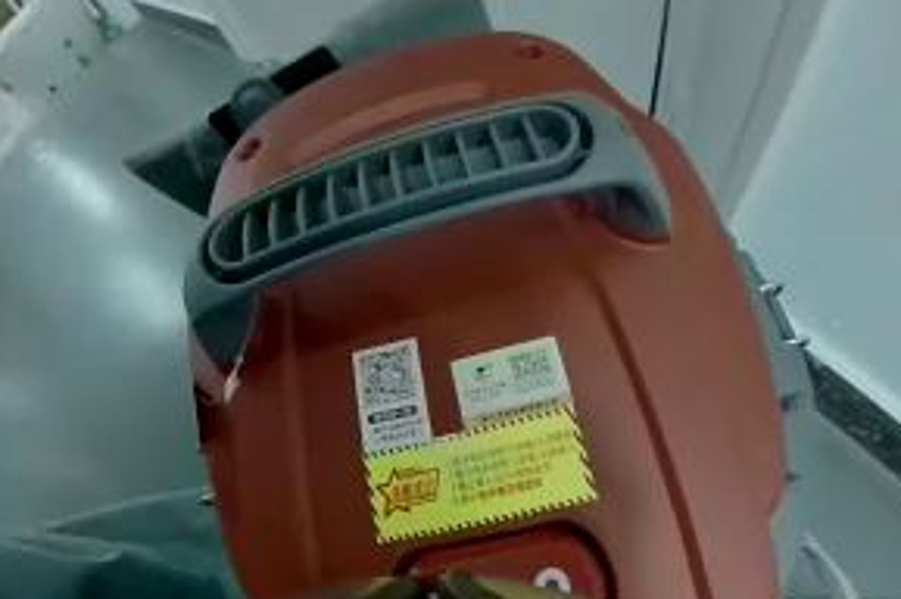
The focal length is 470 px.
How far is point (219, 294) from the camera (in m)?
0.132
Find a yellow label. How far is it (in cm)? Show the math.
Pixel: (478, 466)
Opposite edges: (372, 502), (584, 451)
Span in the image = sqrt((584 - 372)**2 + (502 - 451)**2) = 218 px
Actual span ~ 6.0 cm
Depth = focal length * actual span / span in the image = 470 * 6.0 / 218 = 12.9 cm
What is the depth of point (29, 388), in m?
0.975
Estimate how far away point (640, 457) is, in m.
0.116
